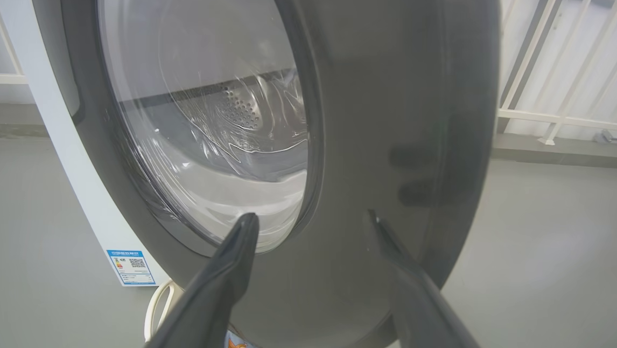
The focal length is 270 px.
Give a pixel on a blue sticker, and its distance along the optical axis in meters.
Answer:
(130,266), 0.535 meters

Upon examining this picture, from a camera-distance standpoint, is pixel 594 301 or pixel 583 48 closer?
pixel 594 301

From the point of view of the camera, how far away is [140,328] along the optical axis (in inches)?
20.49

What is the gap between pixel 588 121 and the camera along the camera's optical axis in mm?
1166

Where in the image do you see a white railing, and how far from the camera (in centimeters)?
(539, 64), 109.6 centimeters

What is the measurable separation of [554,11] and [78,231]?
1807mm

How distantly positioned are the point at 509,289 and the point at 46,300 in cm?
105.9

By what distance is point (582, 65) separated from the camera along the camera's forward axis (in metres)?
1.047

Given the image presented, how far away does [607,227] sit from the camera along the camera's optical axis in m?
0.868

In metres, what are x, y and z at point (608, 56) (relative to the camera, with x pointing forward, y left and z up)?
(1.001, -1.252, 0.492)

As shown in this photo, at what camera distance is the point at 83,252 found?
0.661 metres

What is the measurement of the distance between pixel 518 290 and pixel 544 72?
101.3 cm

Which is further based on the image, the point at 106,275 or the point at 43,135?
the point at 43,135

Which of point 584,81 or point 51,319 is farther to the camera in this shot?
point 584,81

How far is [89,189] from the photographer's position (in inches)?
17.02

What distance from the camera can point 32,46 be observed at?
0.320 m

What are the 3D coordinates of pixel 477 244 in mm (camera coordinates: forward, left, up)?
(772, -501, -208)

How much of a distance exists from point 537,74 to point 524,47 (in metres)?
0.143

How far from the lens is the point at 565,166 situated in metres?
1.225
